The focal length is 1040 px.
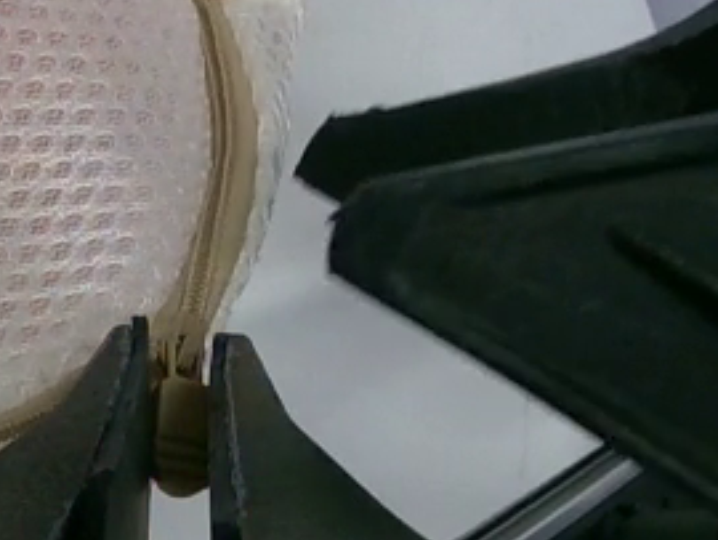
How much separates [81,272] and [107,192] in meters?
0.014

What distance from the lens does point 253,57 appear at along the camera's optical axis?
18.0 centimetres

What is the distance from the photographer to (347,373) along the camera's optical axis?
0.427m

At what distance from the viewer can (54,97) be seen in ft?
0.511

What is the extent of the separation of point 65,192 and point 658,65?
0.376 ft

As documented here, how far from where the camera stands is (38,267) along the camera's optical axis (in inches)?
5.88

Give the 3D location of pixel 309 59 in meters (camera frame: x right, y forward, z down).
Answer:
(-0.022, 0.448, -0.091)

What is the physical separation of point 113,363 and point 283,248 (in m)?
0.289

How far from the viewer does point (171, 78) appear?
16.9cm

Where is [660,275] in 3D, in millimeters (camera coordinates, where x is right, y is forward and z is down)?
(37, 135, 1)

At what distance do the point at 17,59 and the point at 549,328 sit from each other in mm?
87

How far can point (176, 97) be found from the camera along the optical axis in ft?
0.555

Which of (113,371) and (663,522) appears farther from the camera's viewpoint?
(663,522)

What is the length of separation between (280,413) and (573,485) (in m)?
0.436

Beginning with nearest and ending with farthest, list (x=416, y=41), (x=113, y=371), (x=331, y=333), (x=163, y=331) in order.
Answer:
(x=113, y=371) → (x=163, y=331) → (x=331, y=333) → (x=416, y=41)

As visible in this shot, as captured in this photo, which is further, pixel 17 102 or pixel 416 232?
pixel 17 102

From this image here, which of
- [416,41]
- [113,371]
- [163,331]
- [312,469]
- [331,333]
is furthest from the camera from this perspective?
[416,41]

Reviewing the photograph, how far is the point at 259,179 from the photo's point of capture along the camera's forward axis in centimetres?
17.3

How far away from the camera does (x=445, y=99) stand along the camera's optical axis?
199 millimetres

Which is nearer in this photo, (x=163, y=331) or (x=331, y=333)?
(x=163, y=331)

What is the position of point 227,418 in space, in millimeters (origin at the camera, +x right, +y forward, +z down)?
(-14, 108, 15)

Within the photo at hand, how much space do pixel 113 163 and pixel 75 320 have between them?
26mm

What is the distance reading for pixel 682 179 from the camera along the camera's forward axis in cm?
13.3
